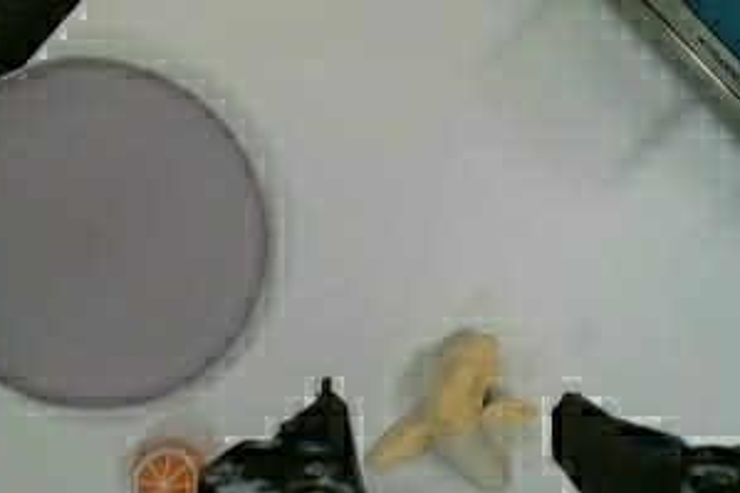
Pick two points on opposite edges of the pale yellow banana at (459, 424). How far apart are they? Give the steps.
Actual size ≈ 7.6 cm
Edges: (426, 398), (505, 462)
Size in pixels = √((505 - 426)² + (462 - 398)²) = 102 px
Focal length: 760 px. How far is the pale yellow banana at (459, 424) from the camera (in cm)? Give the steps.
Depth = focal length · actual size / size in pixels = 760 · 7.6 / 102 = 56.6 cm
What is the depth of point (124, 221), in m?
0.55
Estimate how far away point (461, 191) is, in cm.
57.0
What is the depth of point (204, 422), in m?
0.57
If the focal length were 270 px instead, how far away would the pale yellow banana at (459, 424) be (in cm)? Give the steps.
Depth = focal length · actual size / size in pixels = 270 · 7.6 / 102 = 20.1 cm
